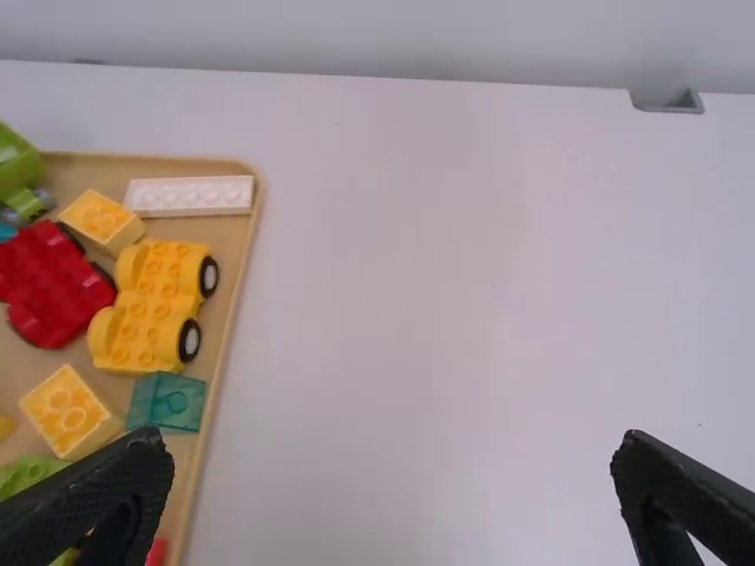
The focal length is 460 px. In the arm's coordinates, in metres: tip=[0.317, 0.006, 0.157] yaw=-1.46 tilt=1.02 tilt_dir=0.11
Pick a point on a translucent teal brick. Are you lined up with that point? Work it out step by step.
Translucent teal brick: pixel (168, 403)
Going straight down, the gripper lands at: (389, 531)
Offset right in the image: about -0.133 m
Offset up in the image: about 0.065 m
Image right, in the arm's axes = (cos(yaw), sin(yaw)) = (cos(-1.46), sin(-1.46)) = (0.111, -0.994)
Image up, in the arm's axes = (-sin(yaw), cos(yaw)) = (0.994, 0.111)
Move = offset right * image right + offset up * image up = -0.133 * (0.111, -0.994) + 0.065 * (0.994, 0.111) = (0.050, 0.139) m
New position = tip + move = (0.317, 0.006) + (0.050, 0.139) = (0.367, 0.145) m
Length of the move = sqrt(0.050^2 + 0.139^2) = 0.148 m
Lined up (within 0.02 m)? 0.148 >= 0.02, so no
